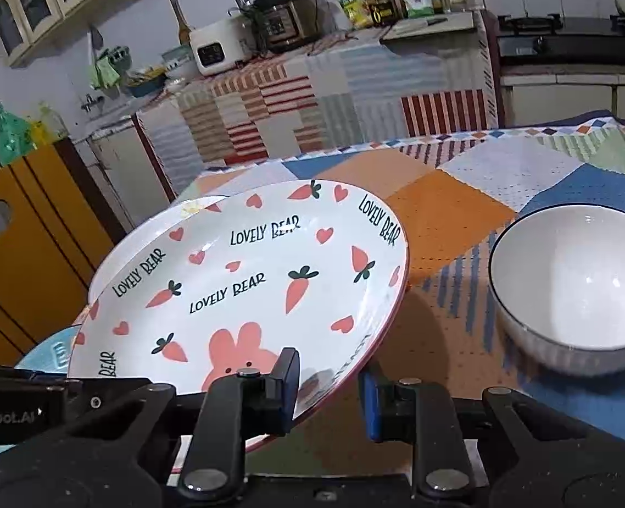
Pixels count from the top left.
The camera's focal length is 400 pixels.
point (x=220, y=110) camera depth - 1393 millimeters
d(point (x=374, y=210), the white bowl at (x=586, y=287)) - 151 millimeters
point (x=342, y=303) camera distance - 194 millimeters
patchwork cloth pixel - (x=463, y=213)
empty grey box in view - NO
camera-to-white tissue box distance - no white tissue box in this image
